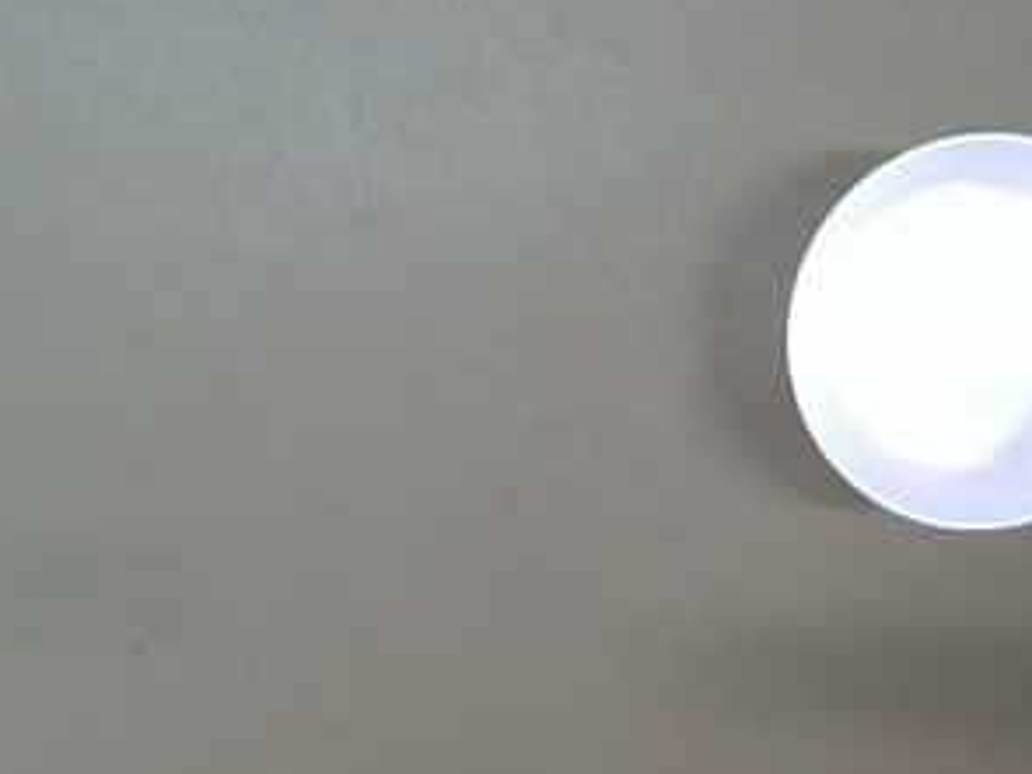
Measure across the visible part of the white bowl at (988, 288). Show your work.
True span ≈ 12.3 cm
Edge pixels: (984, 134), (984, 527)
Span in the image = 527 - 134 = 393 px
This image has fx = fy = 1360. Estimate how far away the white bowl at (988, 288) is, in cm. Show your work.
Depth = focal length · true span / span in the image = 1360 · 12.3 / 393 = 42.6 cm
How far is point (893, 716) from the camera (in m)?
0.49
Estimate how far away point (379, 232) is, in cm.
45.5
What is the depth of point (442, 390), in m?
0.47
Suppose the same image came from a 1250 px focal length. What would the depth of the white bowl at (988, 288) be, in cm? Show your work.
Depth = focal length · true span / span in the image = 1250 · 12.3 / 393 = 39.1 cm
